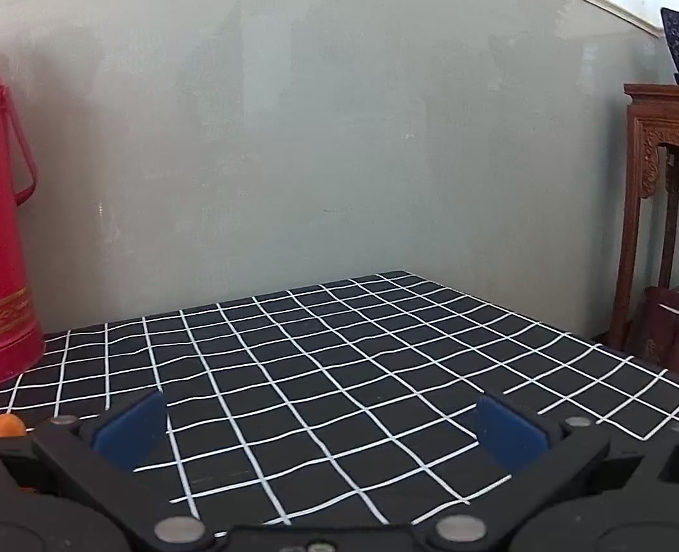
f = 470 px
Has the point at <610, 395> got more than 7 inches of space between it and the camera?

yes

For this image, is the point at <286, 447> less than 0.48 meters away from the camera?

yes

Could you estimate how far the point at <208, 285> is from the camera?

581 millimeters

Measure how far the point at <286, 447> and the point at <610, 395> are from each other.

249 millimeters

